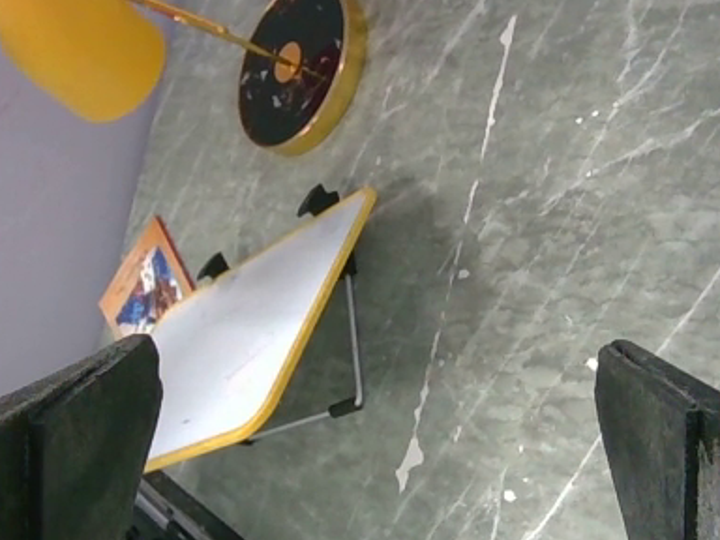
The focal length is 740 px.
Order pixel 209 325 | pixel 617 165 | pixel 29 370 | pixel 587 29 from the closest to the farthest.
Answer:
1. pixel 617 165
2. pixel 587 29
3. pixel 209 325
4. pixel 29 370

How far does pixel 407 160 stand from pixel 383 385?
6.40 inches

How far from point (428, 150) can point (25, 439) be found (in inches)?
17.64

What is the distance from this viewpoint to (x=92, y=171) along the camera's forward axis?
863 mm

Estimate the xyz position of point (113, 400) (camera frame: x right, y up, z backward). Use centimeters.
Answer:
(-4.1, -2.1, -12.4)

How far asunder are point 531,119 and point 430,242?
0.108 meters

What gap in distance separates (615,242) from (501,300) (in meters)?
0.082

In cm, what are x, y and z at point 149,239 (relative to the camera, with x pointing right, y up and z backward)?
(-22.5, 3.3, -80.6)

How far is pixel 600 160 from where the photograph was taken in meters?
0.417

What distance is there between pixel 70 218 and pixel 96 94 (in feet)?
1.413

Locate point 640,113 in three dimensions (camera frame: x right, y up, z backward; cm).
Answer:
(15.7, 8.8, -40.3)

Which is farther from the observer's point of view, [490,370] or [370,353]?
[370,353]

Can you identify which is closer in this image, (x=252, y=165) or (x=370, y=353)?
(x=370, y=353)

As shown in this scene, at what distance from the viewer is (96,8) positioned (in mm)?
437

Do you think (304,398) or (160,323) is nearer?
(304,398)

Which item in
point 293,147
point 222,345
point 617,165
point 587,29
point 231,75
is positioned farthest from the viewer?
point 231,75

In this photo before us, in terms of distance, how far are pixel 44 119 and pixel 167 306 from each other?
0.262 meters

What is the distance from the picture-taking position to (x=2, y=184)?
2.641 ft

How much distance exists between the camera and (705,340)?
1.171ft

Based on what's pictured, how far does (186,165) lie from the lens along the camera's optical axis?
0.782m

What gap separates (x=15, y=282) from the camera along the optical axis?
83.1cm

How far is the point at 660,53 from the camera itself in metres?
0.399

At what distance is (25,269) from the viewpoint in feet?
2.741
